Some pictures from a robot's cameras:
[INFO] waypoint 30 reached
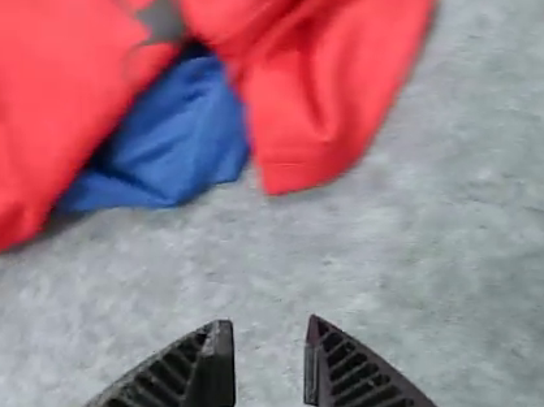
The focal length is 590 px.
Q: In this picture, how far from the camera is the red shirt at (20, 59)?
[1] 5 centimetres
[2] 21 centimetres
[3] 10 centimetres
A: 2
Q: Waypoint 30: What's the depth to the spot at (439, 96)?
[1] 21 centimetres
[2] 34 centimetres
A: 1
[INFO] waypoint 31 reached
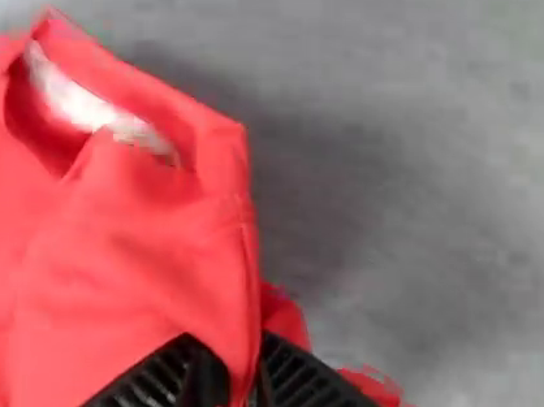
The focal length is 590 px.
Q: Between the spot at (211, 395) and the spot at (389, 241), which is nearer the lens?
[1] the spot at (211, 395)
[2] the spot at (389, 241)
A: 1
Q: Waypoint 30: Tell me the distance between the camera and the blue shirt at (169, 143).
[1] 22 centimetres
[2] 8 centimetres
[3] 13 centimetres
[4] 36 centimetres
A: 1
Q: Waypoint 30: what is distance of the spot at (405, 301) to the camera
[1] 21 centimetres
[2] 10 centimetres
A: 1
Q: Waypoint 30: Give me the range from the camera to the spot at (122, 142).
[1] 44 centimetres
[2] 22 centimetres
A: 2
